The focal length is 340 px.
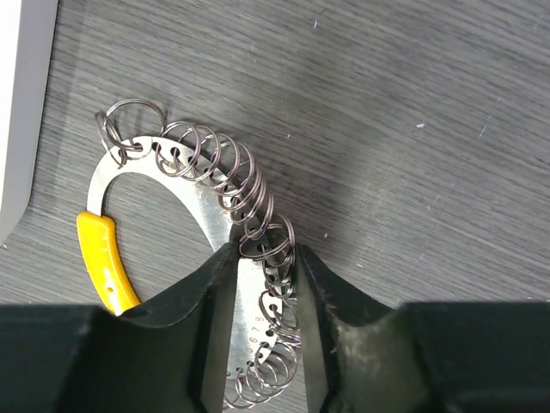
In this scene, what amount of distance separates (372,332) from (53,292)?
189mm

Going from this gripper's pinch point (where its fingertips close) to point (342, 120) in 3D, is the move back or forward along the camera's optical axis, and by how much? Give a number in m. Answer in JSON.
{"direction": "back", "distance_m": 0.021}

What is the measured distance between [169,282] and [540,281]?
0.168m

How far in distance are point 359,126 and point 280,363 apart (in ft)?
0.416

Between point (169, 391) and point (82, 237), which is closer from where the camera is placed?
point (169, 391)

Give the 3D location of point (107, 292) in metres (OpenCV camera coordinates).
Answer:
(-0.081, 0.041, 0.168)

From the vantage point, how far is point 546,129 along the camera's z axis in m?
0.121

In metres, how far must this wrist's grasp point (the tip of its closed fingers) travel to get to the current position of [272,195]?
0.025

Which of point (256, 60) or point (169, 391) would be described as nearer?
point (169, 391)

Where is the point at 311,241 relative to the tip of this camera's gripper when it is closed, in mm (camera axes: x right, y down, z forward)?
(20, -4, 0)

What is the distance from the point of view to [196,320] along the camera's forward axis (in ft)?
0.222

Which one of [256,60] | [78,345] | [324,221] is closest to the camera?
[78,345]

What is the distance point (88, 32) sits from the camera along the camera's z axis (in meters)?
0.127

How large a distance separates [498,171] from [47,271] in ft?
0.700

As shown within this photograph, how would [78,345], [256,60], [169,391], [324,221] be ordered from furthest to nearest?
[324,221] > [256,60] > [169,391] > [78,345]

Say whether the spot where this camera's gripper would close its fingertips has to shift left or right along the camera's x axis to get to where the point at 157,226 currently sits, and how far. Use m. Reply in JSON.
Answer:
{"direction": "left", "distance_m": 0.050}

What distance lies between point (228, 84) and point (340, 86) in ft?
0.139

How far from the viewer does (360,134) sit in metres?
0.129

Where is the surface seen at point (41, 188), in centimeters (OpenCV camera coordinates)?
(-10.6, -1.0, 15.5)

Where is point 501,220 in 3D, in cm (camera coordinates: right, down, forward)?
(9.4, 0.4, 13.6)

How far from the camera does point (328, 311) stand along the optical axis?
74 millimetres

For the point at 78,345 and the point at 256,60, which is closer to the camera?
the point at 78,345

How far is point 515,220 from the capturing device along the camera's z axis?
5.31 inches

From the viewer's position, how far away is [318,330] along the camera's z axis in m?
0.068

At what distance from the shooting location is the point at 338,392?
6.4 cm

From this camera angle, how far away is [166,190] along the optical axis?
148 mm

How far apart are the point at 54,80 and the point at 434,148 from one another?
153 millimetres
